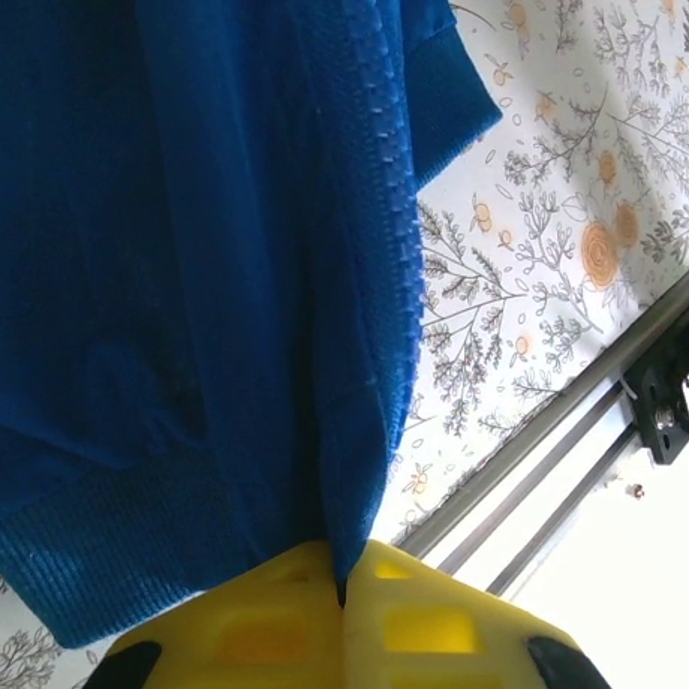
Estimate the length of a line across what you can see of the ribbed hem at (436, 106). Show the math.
Physical size ≈ 4.4 cm
Edge pixels: (410, 57), (460, 151)
Apparent size = √((460 − 410)² + (151 − 57)²) = 106 px
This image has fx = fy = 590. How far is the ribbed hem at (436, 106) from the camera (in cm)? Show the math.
Depth = focal length × physical size ÷ apparent size = 590 × 4.4 ÷ 106 = 24.5 cm
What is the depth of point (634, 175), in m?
0.37
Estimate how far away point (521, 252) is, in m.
0.30
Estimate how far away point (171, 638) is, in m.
0.07
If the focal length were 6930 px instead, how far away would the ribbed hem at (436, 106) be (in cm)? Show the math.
Depth = focal length × physical size ÷ apparent size = 6930 × 4.4 ÷ 106 = 287.7 cm
